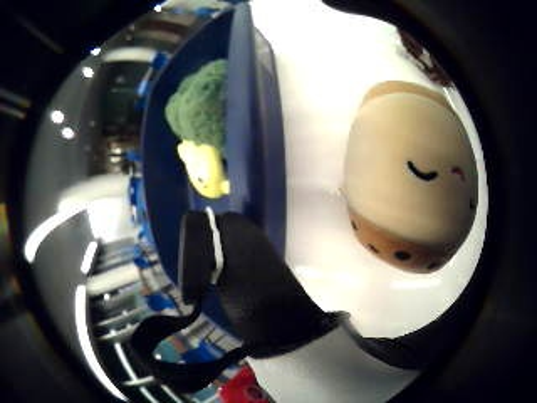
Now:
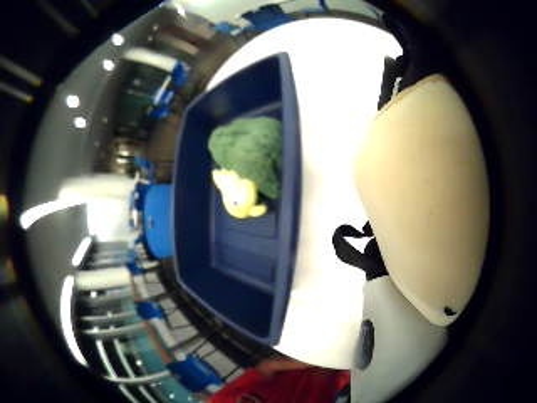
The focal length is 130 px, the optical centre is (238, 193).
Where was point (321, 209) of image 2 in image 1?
[312, 177]
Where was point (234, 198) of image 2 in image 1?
[196, 173]
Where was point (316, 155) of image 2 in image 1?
[299, 108]
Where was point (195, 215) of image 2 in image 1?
[169, 201]
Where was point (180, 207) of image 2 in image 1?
[151, 193]
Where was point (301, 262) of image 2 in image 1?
[292, 248]
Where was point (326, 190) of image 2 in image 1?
[317, 151]
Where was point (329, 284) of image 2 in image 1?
[329, 275]
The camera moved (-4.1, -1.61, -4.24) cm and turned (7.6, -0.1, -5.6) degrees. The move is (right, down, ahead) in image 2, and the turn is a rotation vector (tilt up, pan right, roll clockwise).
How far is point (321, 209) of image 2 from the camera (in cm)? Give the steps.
Same point in image 1: (312, 177)
Lens distortion: too large to triangulate
Estimated depth: about 17.4 cm
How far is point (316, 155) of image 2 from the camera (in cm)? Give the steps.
Same point in image 1: (299, 108)
Lens distortion: too large to triangulate
Estimated depth: about 18.3 cm
